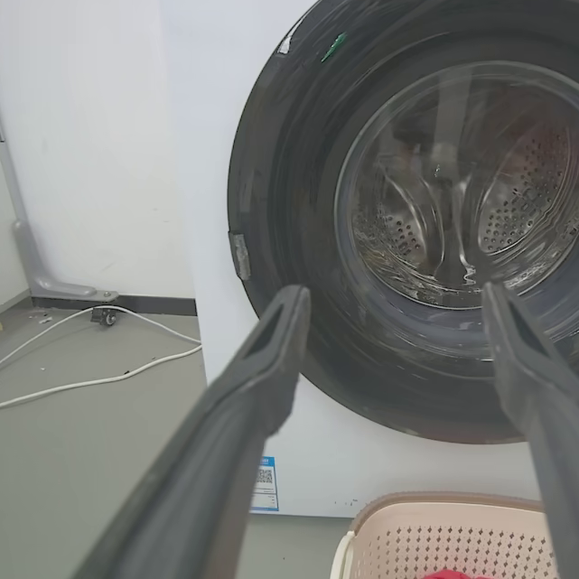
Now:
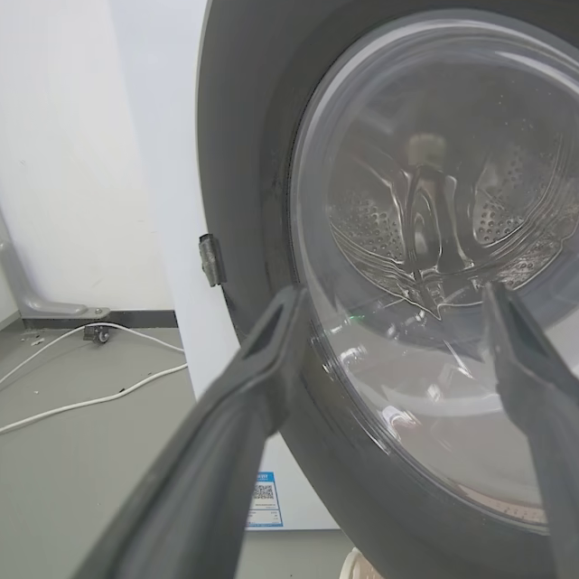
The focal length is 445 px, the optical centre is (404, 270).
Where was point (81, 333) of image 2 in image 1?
[89, 315]
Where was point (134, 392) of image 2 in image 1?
[138, 375]
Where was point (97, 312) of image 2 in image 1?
[105, 295]
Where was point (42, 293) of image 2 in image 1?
[53, 273]
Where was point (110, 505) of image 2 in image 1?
[113, 482]
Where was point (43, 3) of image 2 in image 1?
out of view
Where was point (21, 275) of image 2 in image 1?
[34, 255]
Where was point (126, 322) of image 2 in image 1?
[133, 306]
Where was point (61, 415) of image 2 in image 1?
[67, 393]
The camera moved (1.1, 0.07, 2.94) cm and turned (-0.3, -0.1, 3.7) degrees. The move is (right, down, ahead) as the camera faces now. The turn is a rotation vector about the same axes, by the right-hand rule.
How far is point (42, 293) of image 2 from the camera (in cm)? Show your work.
Match in image 1: (53, 273)
Lens distortion: too large to triangulate
Estimated depth ≈ 109.7 cm
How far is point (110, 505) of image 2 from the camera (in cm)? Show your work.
Match in image 1: (113, 482)
Lens distortion: too large to triangulate
Estimated depth ≈ 67.0 cm
